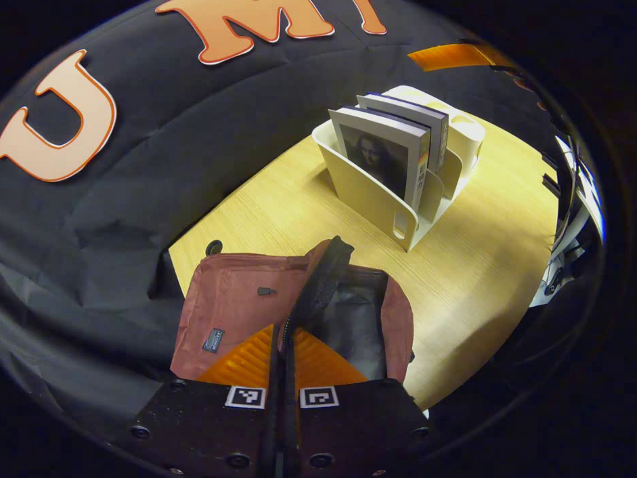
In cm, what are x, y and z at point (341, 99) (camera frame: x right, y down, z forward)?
(10.4, -51.7, 57.9)

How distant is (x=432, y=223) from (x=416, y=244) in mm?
66

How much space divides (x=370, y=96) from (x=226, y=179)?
0.440 meters

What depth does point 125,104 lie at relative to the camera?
198mm

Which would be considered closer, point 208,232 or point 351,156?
point 351,156

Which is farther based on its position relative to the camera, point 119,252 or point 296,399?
point 119,252

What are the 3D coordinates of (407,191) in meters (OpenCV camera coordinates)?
(0.146, -0.085, 0.323)

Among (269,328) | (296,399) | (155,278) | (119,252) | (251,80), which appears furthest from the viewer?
(155,278)

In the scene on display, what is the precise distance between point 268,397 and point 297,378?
0.019 m

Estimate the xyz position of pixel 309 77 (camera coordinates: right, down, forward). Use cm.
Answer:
(0.5, -48.2, 42.2)

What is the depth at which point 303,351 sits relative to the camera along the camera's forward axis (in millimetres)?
105

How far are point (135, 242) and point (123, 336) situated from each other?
0.308 m

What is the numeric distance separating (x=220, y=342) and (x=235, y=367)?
28.2 centimetres

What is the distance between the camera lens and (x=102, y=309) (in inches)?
12.36

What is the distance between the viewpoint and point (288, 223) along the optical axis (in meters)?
0.518

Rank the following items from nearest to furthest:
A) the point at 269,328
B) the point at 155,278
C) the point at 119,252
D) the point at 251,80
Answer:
1. the point at 269,328
2. the point at 251,80
3. the point at 119,252
4. the point at 155,278

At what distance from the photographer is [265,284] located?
1.159ft

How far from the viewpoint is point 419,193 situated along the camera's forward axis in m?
0.328

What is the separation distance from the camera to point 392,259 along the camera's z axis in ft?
1.349

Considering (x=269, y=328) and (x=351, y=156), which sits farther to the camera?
(x=351, y=156)

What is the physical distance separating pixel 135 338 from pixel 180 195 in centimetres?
46.2

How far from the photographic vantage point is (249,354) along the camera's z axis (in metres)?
0.095

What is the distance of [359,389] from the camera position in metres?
0.065
